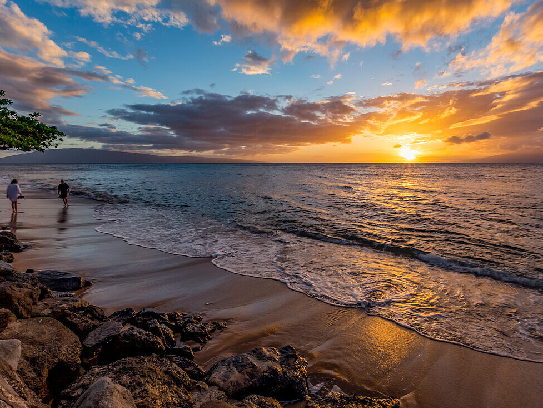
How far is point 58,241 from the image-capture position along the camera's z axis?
33.4 feet

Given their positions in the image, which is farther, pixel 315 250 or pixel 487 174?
pixel 487 174

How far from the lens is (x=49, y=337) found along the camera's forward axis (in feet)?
10.6

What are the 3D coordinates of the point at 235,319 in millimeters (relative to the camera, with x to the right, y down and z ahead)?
(-721, 2335, 5215)

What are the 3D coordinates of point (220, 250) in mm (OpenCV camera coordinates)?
(-1928, 1767, 9704)

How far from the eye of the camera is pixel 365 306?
5.76 meters

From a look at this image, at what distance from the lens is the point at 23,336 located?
3070 millimetres

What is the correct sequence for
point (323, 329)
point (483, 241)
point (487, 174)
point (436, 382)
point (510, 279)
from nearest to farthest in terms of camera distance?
point (436, 382) < point (323, 329) < point (510, 279) < point (483, 241) < point (487, 174)

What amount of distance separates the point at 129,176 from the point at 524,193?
7425cm

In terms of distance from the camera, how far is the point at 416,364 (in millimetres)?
4052

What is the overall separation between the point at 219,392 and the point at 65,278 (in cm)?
537

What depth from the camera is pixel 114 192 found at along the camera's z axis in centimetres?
3086

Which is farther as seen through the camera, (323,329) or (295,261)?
(295,261)

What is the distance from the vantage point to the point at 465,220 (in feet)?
47.9

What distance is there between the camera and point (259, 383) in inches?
127

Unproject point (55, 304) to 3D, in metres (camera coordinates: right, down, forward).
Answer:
(-3.70, 1.72, 4.40)

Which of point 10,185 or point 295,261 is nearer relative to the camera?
point 295,261

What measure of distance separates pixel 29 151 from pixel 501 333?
1592cm

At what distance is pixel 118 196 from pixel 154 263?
23.1 meters

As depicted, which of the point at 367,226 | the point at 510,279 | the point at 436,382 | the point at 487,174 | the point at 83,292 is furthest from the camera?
the point at 487,174

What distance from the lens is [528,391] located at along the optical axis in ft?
11.9

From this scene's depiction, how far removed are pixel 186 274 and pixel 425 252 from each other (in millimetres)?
8368

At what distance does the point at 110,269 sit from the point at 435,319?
8.37 m
